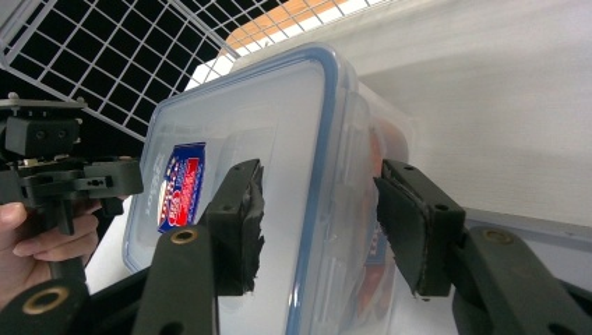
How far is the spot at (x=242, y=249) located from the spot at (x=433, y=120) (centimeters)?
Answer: 12.8 cm
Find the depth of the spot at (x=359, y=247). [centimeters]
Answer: 9.7 cm
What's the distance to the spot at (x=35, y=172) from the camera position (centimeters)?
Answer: 23.4 cm
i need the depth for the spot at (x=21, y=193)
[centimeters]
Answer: 21.1 cm
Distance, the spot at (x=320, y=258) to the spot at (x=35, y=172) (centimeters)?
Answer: 25.8 cm
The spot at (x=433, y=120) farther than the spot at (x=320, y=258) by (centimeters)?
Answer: 7.3 cm
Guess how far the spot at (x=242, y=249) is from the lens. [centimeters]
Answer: 6.7 cm
